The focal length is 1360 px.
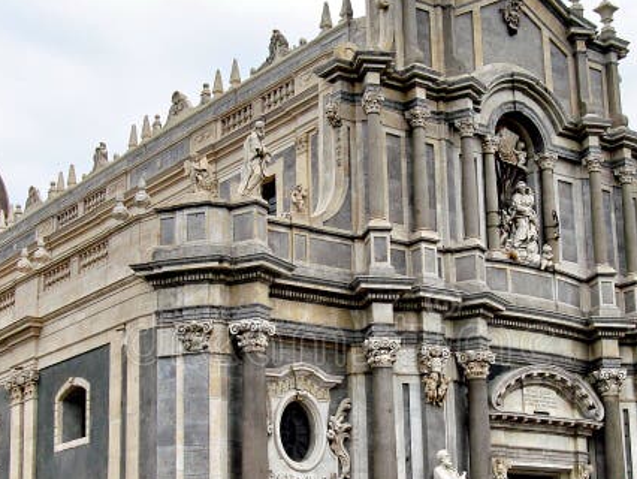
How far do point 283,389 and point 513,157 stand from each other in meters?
10.8

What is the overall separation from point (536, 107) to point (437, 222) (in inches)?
228

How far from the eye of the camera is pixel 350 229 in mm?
33005

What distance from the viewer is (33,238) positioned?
47.6 meters

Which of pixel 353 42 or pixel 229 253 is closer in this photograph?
pixel 229 253

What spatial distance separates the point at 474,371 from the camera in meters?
32.9

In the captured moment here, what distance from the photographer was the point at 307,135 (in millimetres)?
34742

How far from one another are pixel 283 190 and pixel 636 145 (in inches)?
425

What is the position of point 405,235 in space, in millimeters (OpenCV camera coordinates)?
(2144, -91, 33403)

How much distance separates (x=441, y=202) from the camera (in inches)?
1354

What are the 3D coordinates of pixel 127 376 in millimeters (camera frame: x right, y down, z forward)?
(-4246, 3046, 30320)

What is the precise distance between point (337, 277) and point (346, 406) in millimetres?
3027

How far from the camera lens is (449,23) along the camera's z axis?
118 feet

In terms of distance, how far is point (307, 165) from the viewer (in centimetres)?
3457

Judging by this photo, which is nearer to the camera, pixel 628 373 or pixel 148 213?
pixel 148 213

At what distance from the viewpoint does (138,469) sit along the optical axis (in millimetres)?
29410

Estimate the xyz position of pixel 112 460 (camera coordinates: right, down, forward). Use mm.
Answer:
(-4613, 4943, 30431)

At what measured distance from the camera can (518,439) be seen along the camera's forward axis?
1353 inches

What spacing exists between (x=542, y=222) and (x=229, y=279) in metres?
11.6

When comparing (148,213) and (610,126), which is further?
(610,126)

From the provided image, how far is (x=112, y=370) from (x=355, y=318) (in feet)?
19.0
